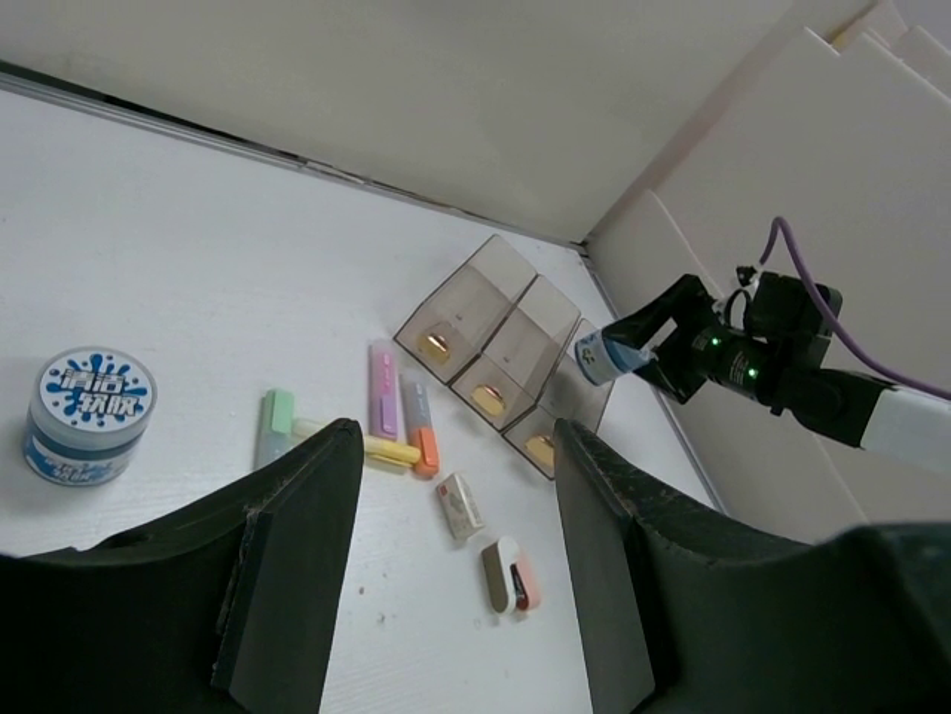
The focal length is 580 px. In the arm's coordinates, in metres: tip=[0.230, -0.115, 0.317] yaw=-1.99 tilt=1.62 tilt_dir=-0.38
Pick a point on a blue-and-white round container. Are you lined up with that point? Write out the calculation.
Blue-and-white round container: at (94, 393)
Spot straight below the gripper: (171, 692)
Error right in the image ≈ -0.105 m
Error up in the image ≈ 0.134 m
Image right, in the arm's axes = (cos(yaw), sin(yaw)) = (cos(-1.99), sin(-1.99)) = (-0.407, -0.913)
Image up, in the arm's axes = (-sin(yaw), cos(yaw)) = (0.913, -0.407)
Move = error right × image right + error up × image up = -0.105 × (-0.407, -0.913) + 0.134 × (0.913, -0.407) = (0.165, 0.041) m
Goal = tip + move = (0.230, -0.115) + (0.165, 0.041) = (0.395, -0.074) m
Distance to move = √(0.165² + 0.041²) = 0.170 m
Lined up (within 0.02 m)? 0.170 ≥ 0.02, so no
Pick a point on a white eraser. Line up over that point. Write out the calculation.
White eraser: at (453, 491)
Spot straight below the gripper: (171, 692)
Error right in the image ≈ 0.181 m
Error up in the image ≈ 0.186 m
Image right, in the arm's axes = (cos(yaw), sin(yaw)) = (cos(-1.99), sin(-1.99)) = (-0.407, -0.913)
Image up, in the arm's axes = (-sin(yaw), cos(yaw)) = (0.913, -0.407)
Move = error right × image right + error up × image up = 0.181 × (-0.407, -0.913) + 0.186 × (0.913, -0.407) = (0.096, -0.241) m
Goal = tip + move = (0.230, -0.115) + (0.096, -0.241) = (0.326, -0.356) m
Distance to move = √(0.096² + (-0.241)²) = 0.259 m
Already lined up (within 0.02 m)? 0.259 ≥ 0.02, so no
